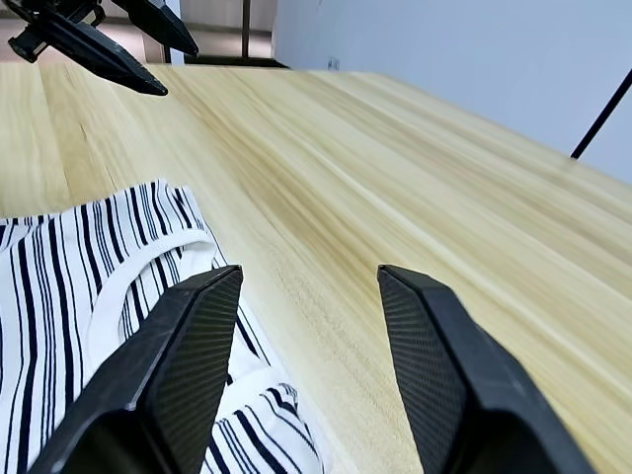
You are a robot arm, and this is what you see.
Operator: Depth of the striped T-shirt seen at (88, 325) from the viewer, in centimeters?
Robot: 18.2 cm
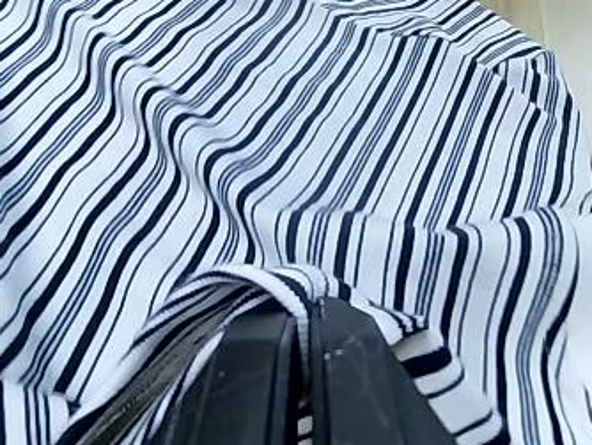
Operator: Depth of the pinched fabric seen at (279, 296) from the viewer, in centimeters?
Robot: 9.3 cm
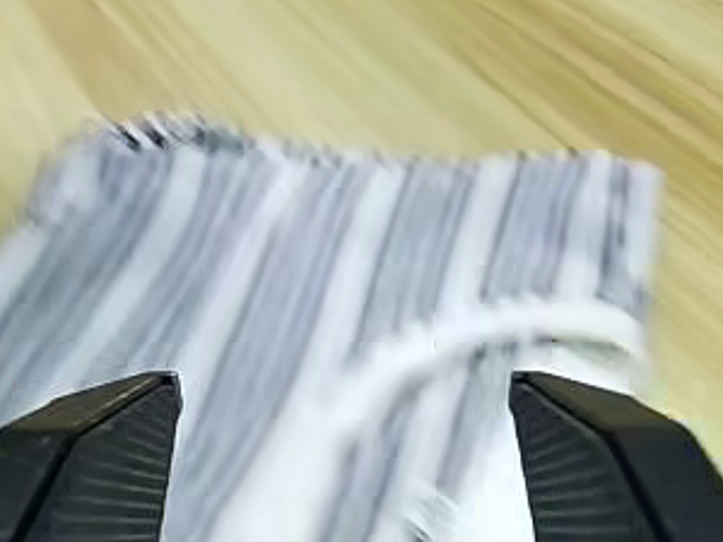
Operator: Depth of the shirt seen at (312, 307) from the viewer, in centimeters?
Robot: 24.7 cm
